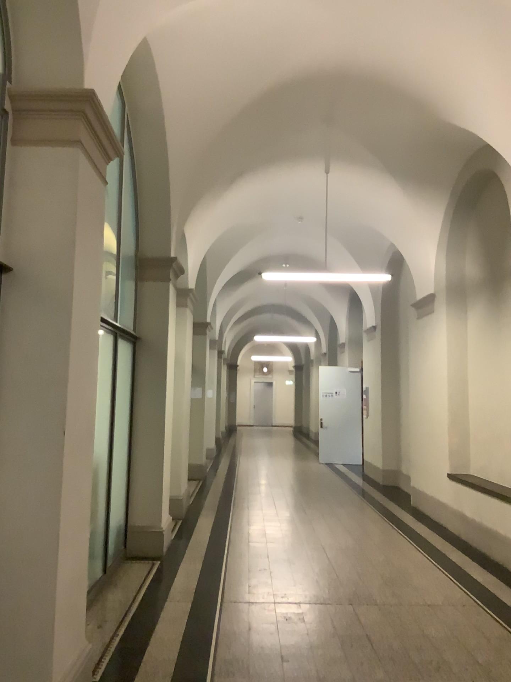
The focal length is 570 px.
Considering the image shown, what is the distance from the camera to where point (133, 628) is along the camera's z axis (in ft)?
12.5

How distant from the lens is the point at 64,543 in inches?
102

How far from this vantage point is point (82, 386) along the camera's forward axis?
275 cm

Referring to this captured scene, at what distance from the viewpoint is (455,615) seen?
4.17m

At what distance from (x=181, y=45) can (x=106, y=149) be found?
2048 mm

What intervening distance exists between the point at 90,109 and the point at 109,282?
6.55ft

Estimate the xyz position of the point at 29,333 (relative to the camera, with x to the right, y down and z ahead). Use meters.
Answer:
(-1.06, 0.00, 2.68)

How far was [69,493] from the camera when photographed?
2643 millimetres

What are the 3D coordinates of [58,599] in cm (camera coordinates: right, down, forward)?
(-88, 120, 256)

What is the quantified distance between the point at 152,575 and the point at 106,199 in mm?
3179

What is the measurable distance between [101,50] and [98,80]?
15 cm

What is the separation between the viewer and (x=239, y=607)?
165 inches

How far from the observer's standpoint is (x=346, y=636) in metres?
3.76

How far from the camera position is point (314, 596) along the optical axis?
175 inches

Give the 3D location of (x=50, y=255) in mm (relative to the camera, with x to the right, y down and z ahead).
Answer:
(-970, -370, 2709)

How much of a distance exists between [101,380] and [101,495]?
0.93 m

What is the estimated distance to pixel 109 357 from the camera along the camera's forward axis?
4855 millimetres
